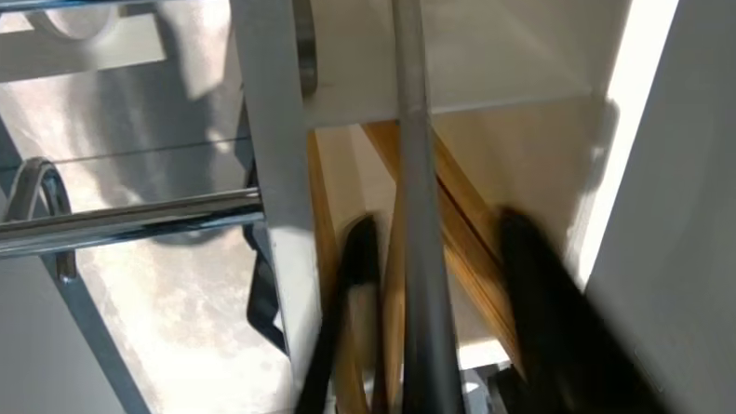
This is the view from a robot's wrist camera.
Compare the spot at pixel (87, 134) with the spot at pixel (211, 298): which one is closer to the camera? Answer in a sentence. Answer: The spot at pixel (87, 134) is in front.
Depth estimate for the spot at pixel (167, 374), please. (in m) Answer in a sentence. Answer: The depth is 1.051 m.
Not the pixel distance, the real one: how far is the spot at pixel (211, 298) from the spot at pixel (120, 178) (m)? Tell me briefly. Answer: Best guess: 0.245 m.
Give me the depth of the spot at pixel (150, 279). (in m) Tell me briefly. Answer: Somewhere near 0.923 m.
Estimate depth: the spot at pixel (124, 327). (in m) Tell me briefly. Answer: 0.968 m, roughly.
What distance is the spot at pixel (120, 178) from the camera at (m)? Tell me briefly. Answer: 0.821 m, roughly.
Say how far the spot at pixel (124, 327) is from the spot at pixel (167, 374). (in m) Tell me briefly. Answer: Looks like 0.136 m.
